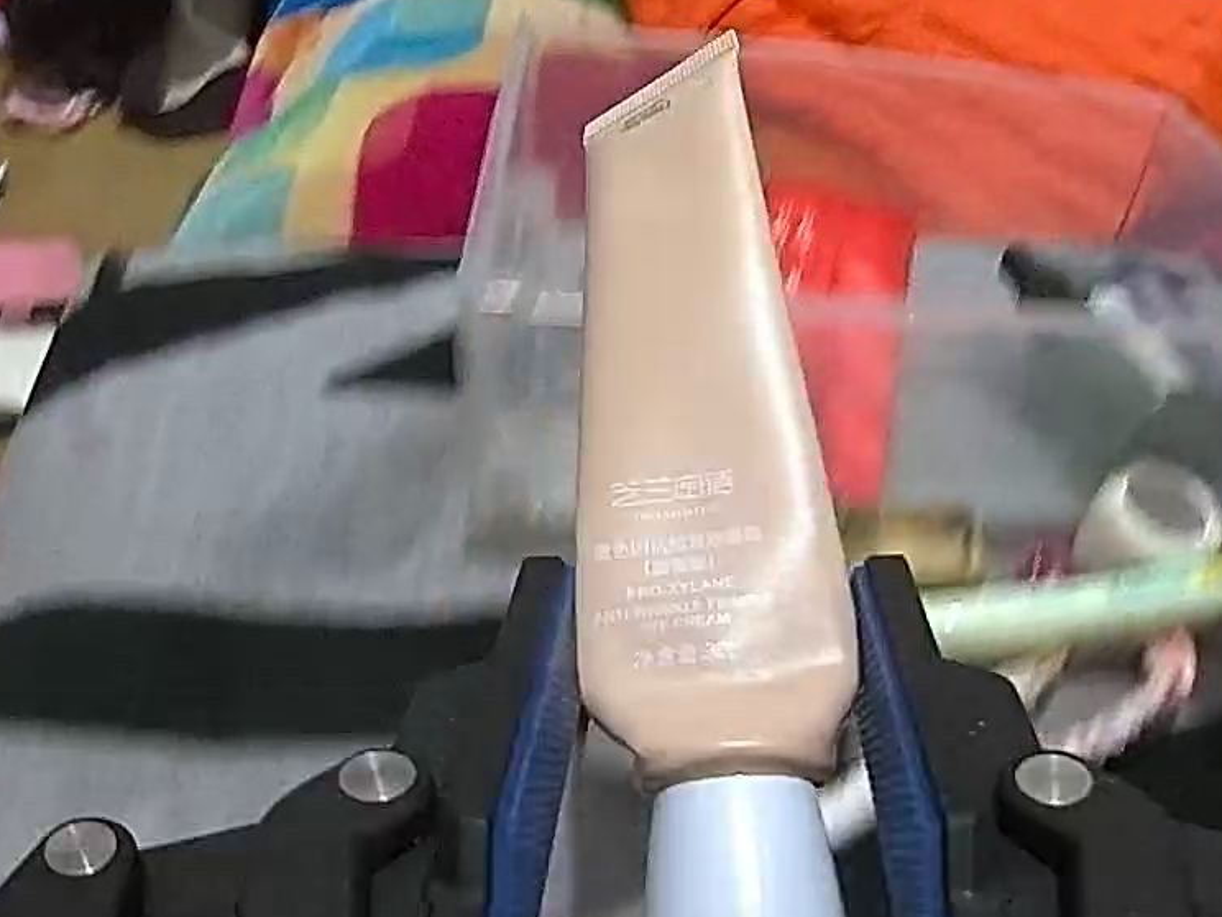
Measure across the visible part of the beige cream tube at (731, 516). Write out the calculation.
Physical size: about 3.0 cm
Edges: (577, 523), (832, 512)
Apparent size = sqrt((832 - 577)^2 + (523 - 512)^2) = 255 px
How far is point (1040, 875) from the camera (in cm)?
6.8
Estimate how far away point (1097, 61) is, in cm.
60.8
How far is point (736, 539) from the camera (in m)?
0.112
